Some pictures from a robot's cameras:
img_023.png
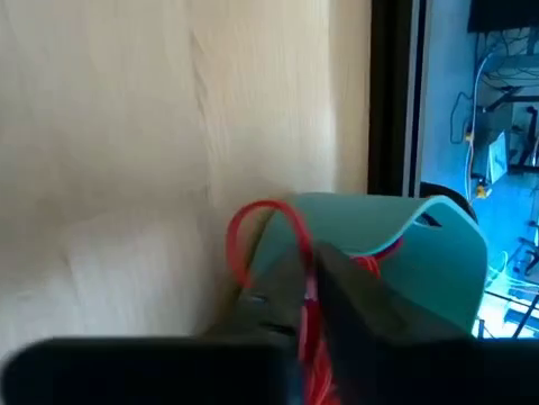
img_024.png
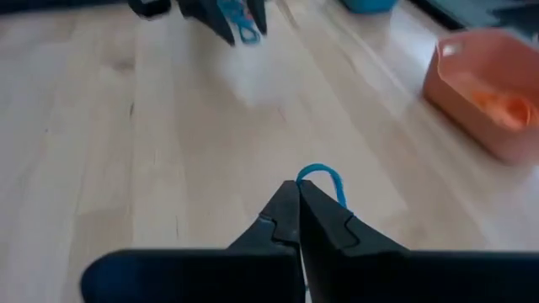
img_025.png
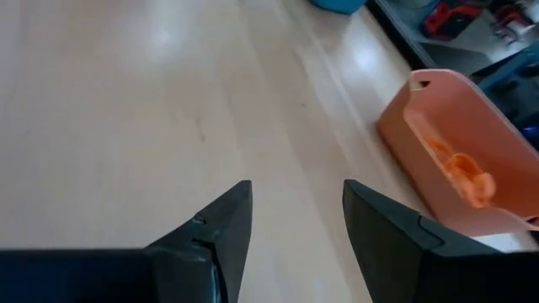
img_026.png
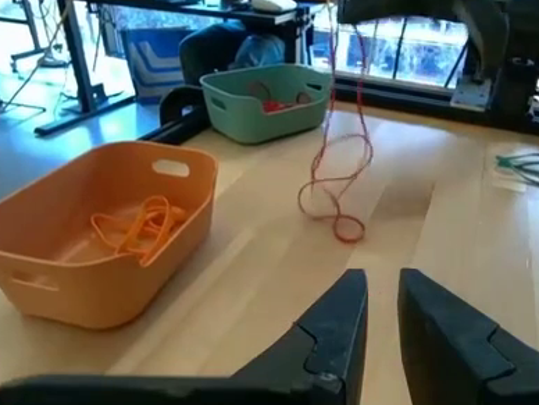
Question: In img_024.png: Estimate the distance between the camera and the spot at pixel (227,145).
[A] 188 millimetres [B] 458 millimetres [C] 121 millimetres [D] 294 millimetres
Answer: [D]

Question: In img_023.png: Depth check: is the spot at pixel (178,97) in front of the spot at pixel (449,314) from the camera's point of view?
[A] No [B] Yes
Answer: [B]

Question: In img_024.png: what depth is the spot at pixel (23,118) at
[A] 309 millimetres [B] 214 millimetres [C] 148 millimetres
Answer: [A]

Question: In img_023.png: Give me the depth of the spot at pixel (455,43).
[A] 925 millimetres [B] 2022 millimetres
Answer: [B]

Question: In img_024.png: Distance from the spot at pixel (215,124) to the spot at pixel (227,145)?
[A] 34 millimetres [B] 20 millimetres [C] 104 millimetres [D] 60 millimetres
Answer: [A]

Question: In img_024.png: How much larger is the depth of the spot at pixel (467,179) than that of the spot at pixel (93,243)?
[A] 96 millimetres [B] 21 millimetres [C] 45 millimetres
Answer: [C]

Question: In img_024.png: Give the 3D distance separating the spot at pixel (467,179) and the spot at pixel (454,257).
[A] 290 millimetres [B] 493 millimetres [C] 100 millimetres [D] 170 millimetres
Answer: [A]

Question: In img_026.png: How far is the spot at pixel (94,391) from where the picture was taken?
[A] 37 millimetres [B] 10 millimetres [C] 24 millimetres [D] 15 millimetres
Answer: [A]

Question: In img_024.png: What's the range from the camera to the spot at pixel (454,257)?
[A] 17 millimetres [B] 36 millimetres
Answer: [B]

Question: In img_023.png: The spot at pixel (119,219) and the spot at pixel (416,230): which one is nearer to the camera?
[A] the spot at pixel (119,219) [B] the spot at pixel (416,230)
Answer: [A]

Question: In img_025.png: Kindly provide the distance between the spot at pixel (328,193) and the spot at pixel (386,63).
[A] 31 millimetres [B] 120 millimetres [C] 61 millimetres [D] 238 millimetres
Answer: [D]

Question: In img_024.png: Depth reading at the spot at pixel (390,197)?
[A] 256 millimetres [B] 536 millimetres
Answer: [A]

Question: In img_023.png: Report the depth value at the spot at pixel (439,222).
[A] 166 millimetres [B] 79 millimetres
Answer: [A]

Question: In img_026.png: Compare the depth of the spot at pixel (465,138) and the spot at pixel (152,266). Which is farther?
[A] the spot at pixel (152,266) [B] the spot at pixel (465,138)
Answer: [B]

